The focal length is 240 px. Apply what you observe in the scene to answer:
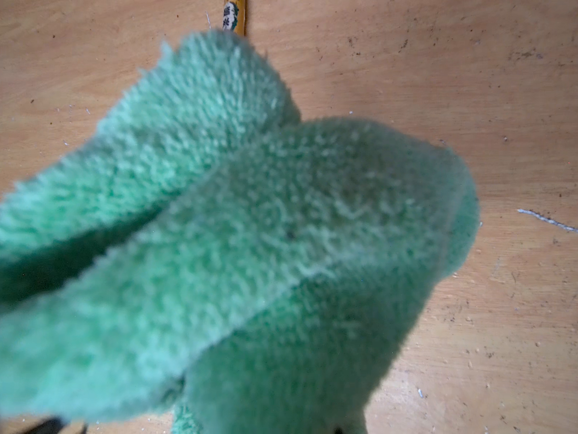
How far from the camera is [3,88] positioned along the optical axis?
13.28 inches

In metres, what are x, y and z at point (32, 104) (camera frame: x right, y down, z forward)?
(-0.372, -0.151, 0.323)

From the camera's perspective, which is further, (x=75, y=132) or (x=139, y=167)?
(x=75, y=132)

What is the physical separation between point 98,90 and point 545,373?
0.519 m

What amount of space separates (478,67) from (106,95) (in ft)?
1.319

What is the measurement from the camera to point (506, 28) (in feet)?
0.684

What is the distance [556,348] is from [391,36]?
0.264 m

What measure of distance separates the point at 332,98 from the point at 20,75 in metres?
0.462

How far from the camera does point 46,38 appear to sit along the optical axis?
32.5 cm

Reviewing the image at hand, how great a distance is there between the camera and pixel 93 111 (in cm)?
29.8

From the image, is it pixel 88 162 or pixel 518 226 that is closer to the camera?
pixel 88 162

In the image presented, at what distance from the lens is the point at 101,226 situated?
0.049 m

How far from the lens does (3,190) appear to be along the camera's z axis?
0.325m

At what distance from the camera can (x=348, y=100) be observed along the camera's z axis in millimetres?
230

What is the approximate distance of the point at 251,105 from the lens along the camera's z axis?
5.4 cm

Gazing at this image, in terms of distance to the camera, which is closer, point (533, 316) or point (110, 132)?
point (110, 132)

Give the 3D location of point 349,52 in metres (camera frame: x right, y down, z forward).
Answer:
(0.056, -0.145, 0.232)
